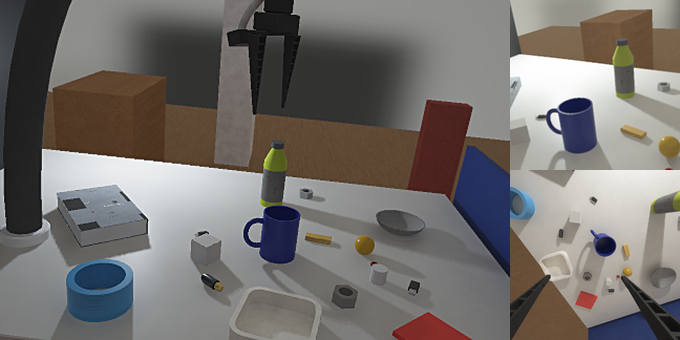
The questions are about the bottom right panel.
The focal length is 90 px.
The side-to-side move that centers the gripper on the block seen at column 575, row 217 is 3.9 cm to the left.
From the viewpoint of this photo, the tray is 43.6 cm away.
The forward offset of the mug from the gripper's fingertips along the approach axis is 29.2 cm.
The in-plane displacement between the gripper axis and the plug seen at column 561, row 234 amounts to 10.2 cm to the left and 2.3 cm up.
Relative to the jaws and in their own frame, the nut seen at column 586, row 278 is 0.2 cm to the right, 18.8 cm down and 29.2 cm forward.
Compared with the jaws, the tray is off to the left.
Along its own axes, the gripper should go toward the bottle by 24.0 cm to the right and 11.9 cm up.
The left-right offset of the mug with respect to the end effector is 7.7 cm to the right.
